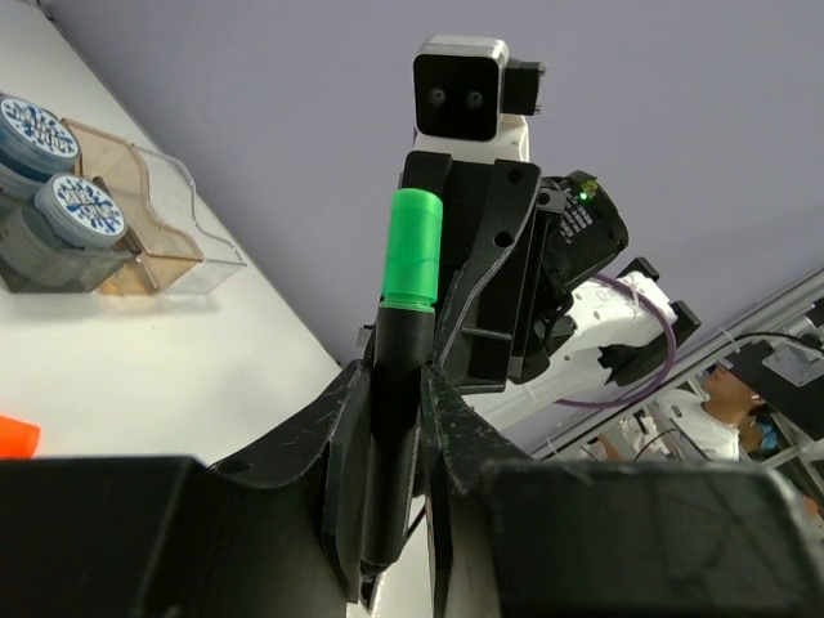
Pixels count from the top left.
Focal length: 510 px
[request] How far is the green cap at (416, 219) from me, looking through this camera?
[reply] About 14.6 cm.
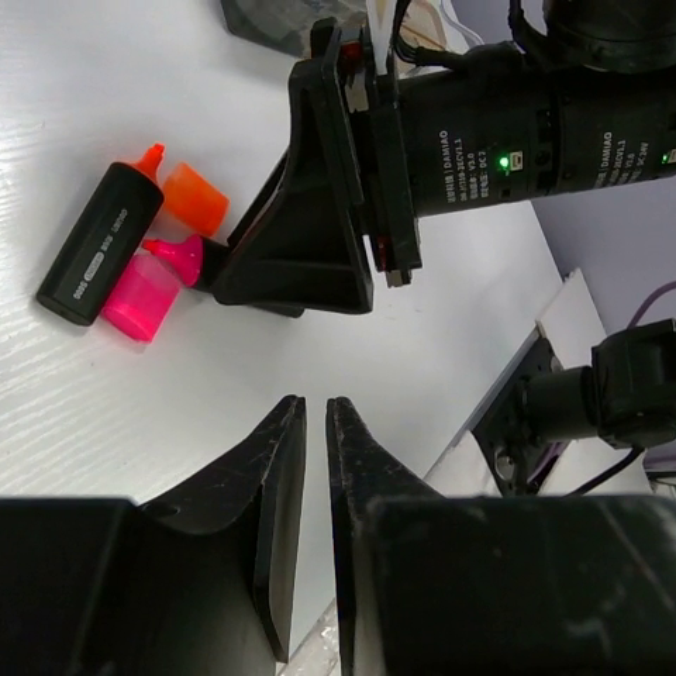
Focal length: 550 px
[request] How far is the pink cap at (142, 296) from me, looking through this camera?
[reply] About 23.9 cm.
